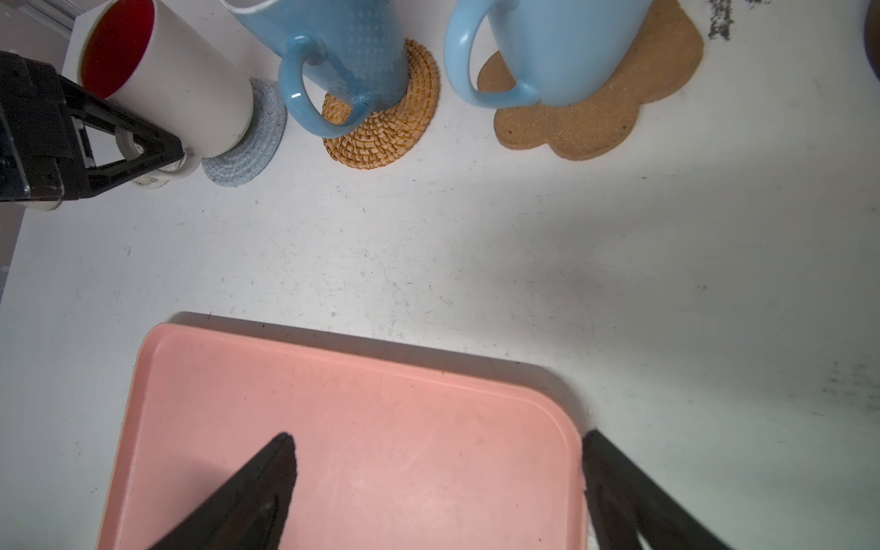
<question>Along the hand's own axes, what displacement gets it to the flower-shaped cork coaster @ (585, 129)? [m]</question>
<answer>right 0.089 metres, up 0.077 metres and forward 0.143 metres</answer>
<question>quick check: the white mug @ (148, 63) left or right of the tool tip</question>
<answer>left</answer>
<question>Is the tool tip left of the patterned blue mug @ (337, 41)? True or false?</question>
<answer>false</answer>
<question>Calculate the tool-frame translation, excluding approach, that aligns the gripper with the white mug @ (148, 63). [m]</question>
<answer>left 0.197 metres and up 0.112 metres</answer>
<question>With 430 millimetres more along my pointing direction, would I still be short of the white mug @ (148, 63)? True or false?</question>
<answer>false</answer>
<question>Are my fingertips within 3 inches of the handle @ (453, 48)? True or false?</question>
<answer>false</answer>
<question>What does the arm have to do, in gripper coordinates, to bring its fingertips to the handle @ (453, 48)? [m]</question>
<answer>right 0.005 metres, up 0.107 metres and forward 0.085 metres</answer>
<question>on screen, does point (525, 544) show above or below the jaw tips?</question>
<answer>below</answer>
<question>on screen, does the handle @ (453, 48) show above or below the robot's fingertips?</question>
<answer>above</answer>
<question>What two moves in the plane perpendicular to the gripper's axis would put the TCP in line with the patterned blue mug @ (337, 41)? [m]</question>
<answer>left 0.057 metres and up 0.119 metres</answer>
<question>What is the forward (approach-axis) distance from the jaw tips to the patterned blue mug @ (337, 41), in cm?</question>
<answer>14.4 centimetres</answer>
